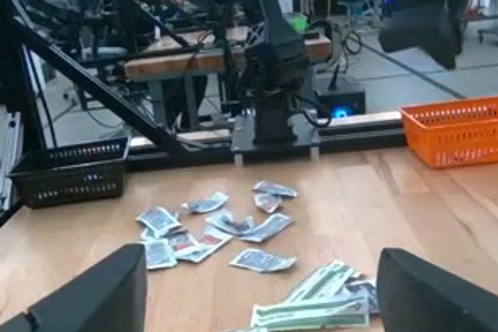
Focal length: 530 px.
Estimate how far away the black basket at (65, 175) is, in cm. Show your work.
Actual size ≈ 14.2 cm
Opposite edges: (14, 182), (124, 166)
Apparent size = √((124 - 14)² + (182 - 166)²) = 111 px
Distance from the camera = focal length × actual size / apparent size = 530 × 14.2 / 111 = 67.8 cm
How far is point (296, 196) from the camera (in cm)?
62.4
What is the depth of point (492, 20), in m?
4.361
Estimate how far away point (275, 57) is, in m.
0.687
